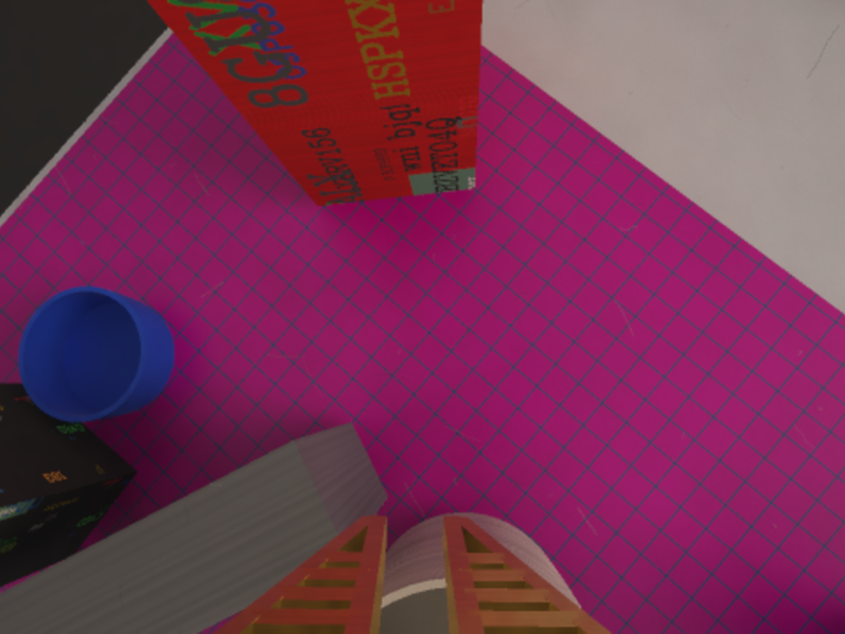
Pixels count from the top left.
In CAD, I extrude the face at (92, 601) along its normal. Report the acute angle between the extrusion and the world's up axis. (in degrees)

0

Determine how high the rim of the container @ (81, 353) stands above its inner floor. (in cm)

1.9

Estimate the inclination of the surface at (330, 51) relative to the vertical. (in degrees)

0

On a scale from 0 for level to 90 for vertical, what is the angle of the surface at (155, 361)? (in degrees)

87

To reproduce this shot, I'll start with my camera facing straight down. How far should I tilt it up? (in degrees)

8

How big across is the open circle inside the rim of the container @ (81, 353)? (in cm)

4.1

